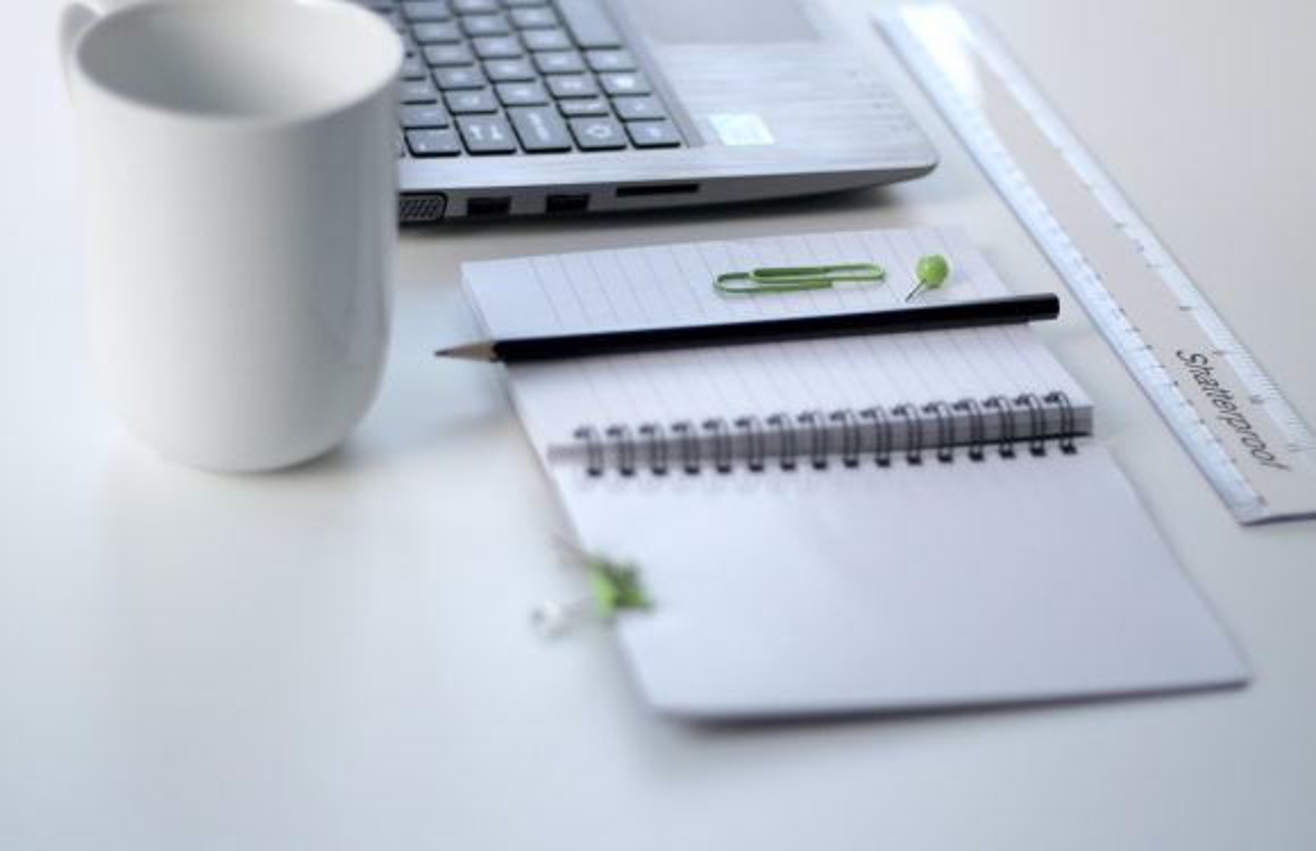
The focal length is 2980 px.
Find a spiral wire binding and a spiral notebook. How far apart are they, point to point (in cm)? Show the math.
Spiral wire binding: at (831, 436), depth ≈ 80.9 cm
Spiral notebook: at (845, 495), depth ≈ 79.7 cm
Difference across the image ≈ 1.6 cm
Depth difference = 80.9 - 79.7 = 1.2 cm
Total distance = √(difference across the image² + depth difference²) = √(1.6² + 1.2²) = 2.0 cm
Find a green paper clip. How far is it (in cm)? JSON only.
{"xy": [795, 277], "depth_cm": 87.6}
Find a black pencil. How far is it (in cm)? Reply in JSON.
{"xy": [763, 330], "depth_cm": 83.8}
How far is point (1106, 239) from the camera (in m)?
0.94
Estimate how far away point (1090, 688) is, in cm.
75.1
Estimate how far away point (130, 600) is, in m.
0.76
